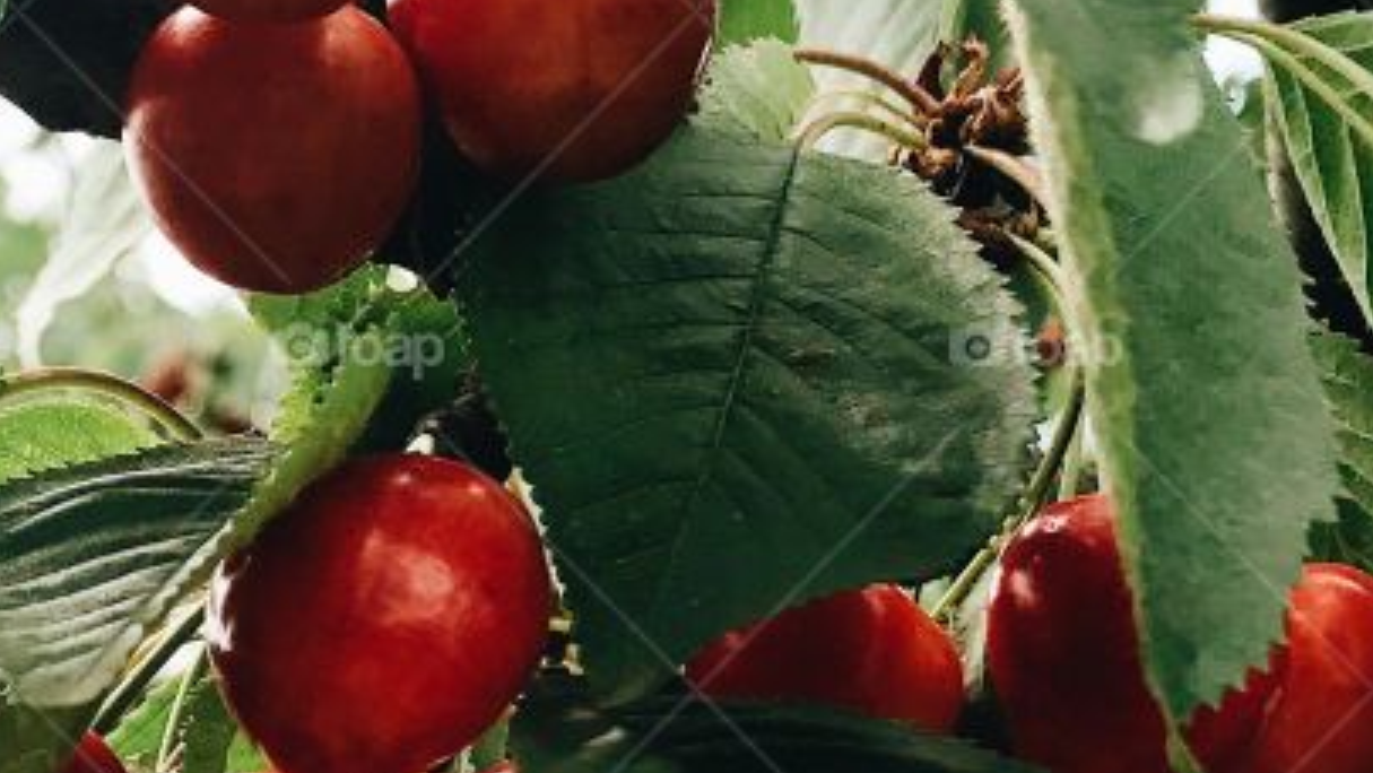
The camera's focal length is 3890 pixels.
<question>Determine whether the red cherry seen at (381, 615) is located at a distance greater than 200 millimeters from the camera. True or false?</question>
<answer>true</answer>
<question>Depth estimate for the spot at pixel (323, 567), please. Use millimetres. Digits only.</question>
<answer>241</answer>
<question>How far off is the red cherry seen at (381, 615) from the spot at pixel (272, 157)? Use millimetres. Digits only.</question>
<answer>31</answer>
